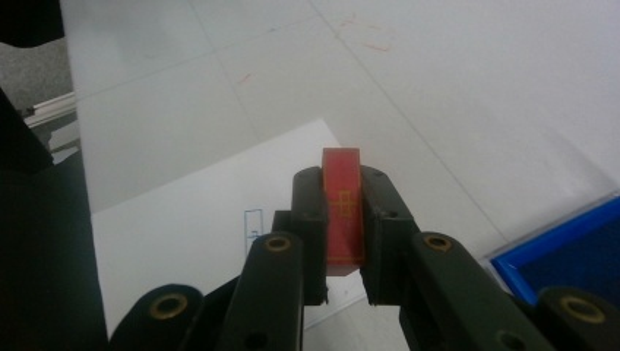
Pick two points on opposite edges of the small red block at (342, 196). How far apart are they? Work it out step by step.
Physical span ≈ 3.5 cm
Opposite edges: (340, 148), (347, 267)
Span in the image = √((347 − 340)² + (267 − 148)²) = 119 px
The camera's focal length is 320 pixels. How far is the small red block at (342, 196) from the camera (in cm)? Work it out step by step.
Distance from the camera = focal length × physical span / span in the image = 320 × 3.5 / 119 = 9.4 cm
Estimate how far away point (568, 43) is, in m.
0.23
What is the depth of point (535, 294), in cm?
13.6
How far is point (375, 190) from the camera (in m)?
0.09
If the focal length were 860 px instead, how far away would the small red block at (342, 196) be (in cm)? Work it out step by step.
Distance from the camera = focal length × physical span / span in the image = 860 × 3.5 / 119 = 25.3 cm
